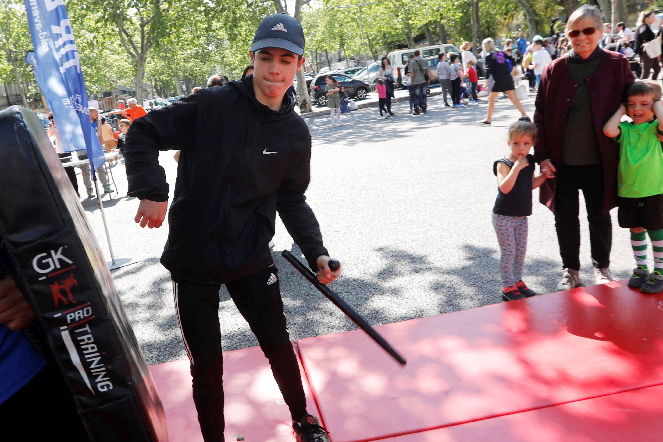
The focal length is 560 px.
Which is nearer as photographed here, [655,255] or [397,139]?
[655,255]

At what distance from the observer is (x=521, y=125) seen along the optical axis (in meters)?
4.21

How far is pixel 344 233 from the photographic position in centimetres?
668

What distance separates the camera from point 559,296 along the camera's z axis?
4307 mm

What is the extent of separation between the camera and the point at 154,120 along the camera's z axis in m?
2.38

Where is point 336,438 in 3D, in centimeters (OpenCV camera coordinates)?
(0, 109, 292)

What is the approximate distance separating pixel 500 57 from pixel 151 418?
14.4 m

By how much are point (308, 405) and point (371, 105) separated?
22126 mm

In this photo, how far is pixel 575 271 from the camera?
461 cm

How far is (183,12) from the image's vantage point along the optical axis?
2579 centimetres

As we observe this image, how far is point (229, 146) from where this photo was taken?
2371mm

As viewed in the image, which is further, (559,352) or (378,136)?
(378,136)

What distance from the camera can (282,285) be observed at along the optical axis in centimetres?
535

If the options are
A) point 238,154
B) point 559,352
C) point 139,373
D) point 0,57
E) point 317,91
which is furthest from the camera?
point 0,57

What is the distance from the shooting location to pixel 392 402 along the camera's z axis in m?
3.19

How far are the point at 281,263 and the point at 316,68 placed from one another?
5638 centimetres

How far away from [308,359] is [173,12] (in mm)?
26069

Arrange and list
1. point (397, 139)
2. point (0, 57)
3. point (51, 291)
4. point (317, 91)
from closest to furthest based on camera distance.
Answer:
point (51, 291) < point (397, 139) < point (317, 91) < point (0, 57)

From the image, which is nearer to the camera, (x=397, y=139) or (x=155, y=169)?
(x=155, y=169)

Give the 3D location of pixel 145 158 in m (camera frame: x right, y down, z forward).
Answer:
(-0.84, -0.28, 2.41)

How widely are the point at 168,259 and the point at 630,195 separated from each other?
128 inches

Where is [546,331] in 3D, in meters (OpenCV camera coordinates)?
(1.30, 0.68, 3.83)

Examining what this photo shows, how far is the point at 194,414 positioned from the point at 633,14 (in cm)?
5103
